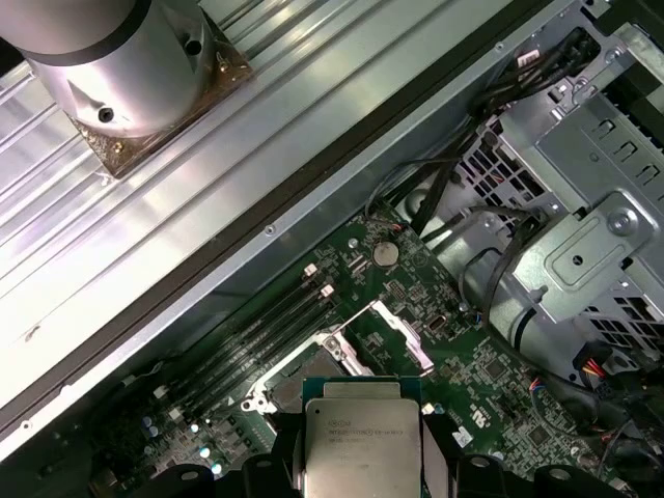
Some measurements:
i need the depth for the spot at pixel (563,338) I'd estimate 33.1 centimeters.
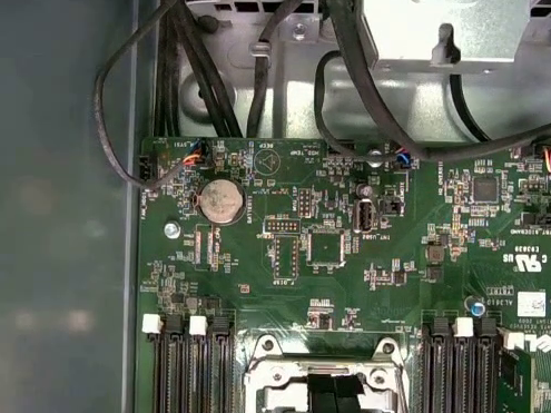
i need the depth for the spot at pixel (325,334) I'd estimate 20.4 centimeters.
